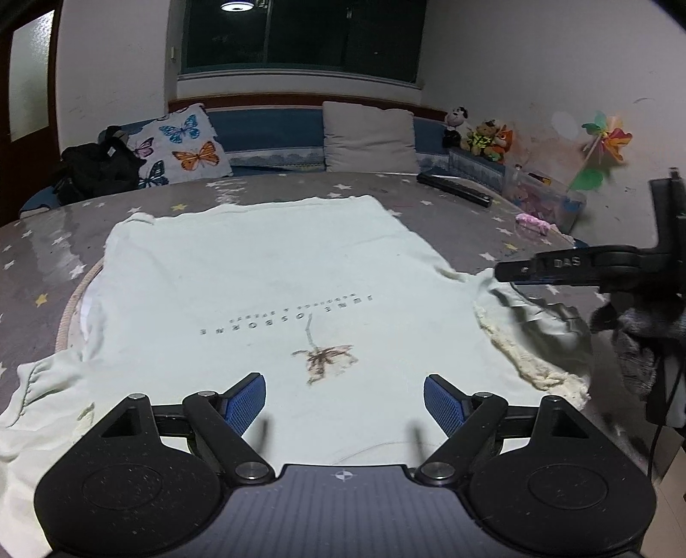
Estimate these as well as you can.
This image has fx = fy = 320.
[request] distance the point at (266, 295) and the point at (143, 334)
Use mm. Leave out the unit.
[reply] 113
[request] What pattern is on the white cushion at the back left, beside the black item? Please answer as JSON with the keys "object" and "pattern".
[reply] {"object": "white cushion", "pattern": "butterflies"}
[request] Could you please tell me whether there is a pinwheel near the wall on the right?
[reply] Yes, there is a colorful pinwheel near the wall on the right.
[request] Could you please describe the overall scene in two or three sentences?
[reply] A white garment with a small printed design is spread out on a gray surface patterned with stars, with black and blue gripper fingers in the foreground and another robotic gripper on the right. Behind it is a blue seat with cushions and a black item, beneath a dark window. Plush toys, a clear plastic container and a colorful pinwheel are near the wall on the right.
